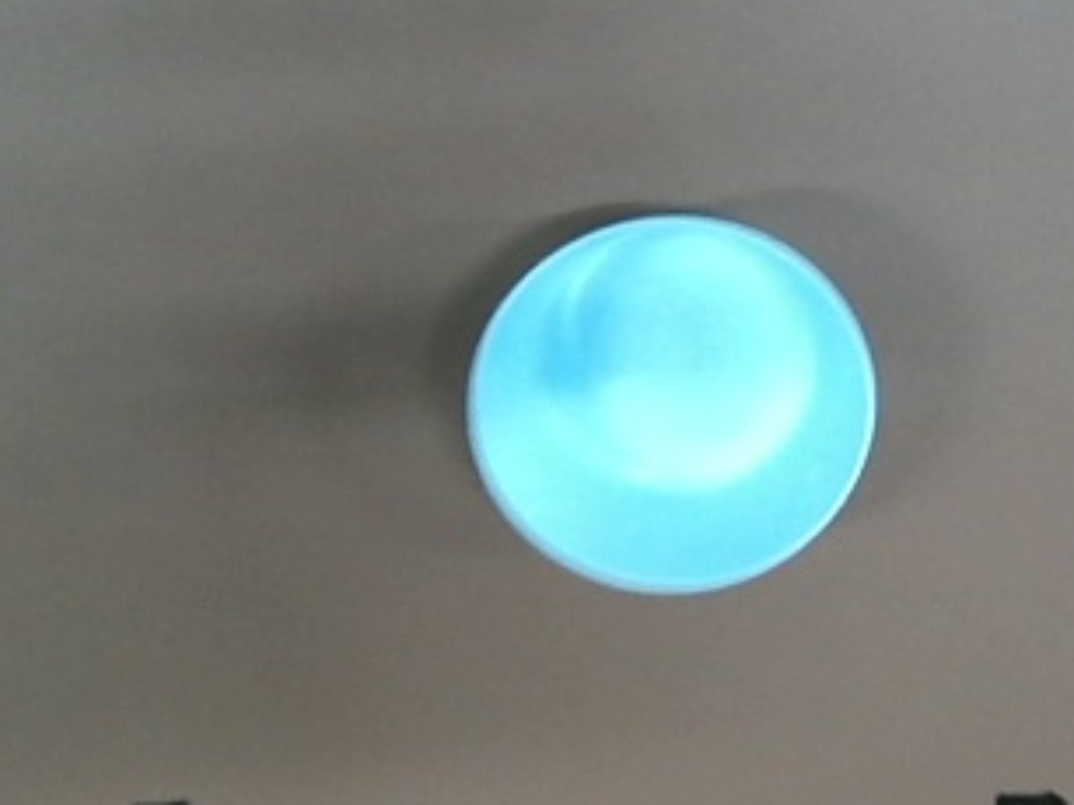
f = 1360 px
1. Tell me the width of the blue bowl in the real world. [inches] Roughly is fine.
5 in
